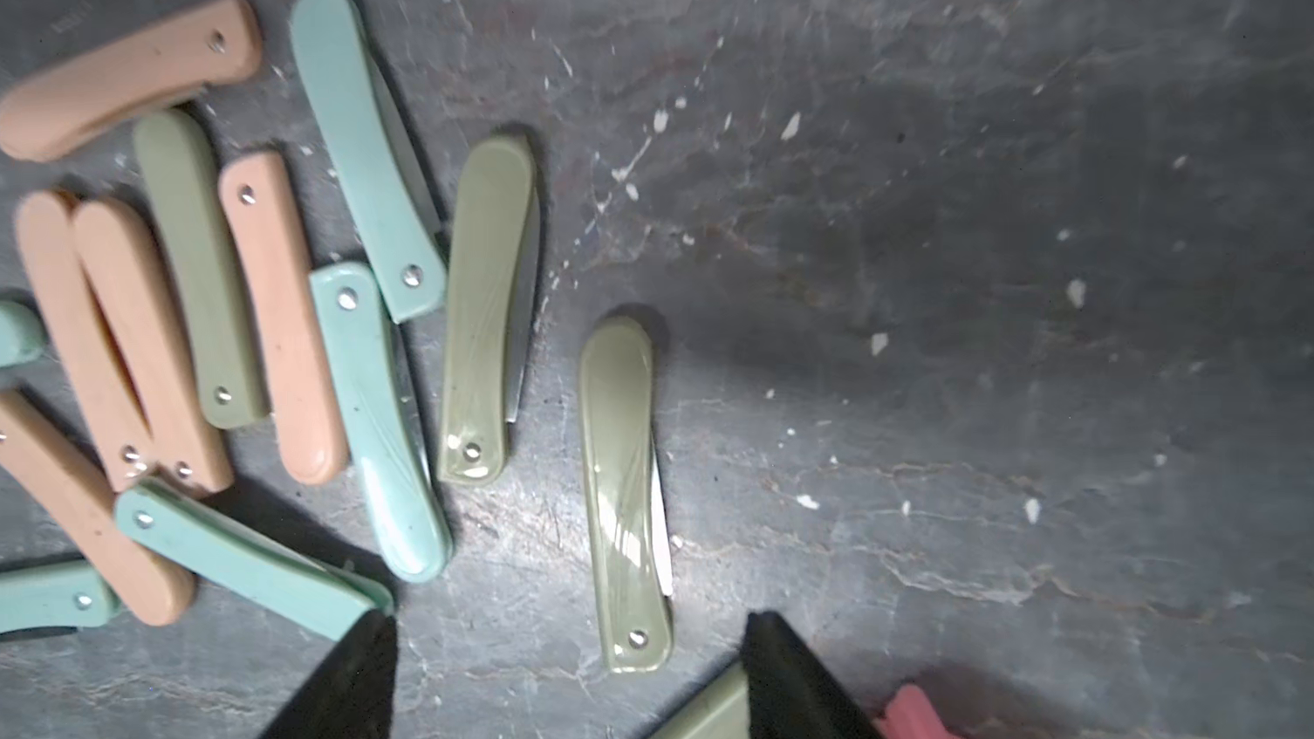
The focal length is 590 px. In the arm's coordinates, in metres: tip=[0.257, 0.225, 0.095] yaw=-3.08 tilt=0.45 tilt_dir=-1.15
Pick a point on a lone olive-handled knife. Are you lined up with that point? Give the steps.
Lone olive-handled knife: pixel (619, 495)
Spot straight below the gripper: (627, 464)
Gap right in the image ≈ -0.002 m
Gap up in the image ≈ -0.010 m
Image right, in the arm's axes = (cos(yaw), sin(yaw)) = (cos(-3.08), sin(-3.08)) = (-0.998, -0.062)
Image up, in the arm's axes = (-sin(yaw), cos(yaw)) = (0.062, -0.998)
Move = gap right × image right + gap up × image up = -0.002 × (-0.998, -0.062) + (-0.010) × (0.062, -0.998) = (0.001, 0.010) m
Goal = tip + move = (0.257, 0.225) + (0.001, 0.010) = (0.258, 0.235) m
Length of the move = √(0.001² + 0.010²) = 0.010 m
Lined up (within 0.02 m)? 0.010 < 0.02, so yes
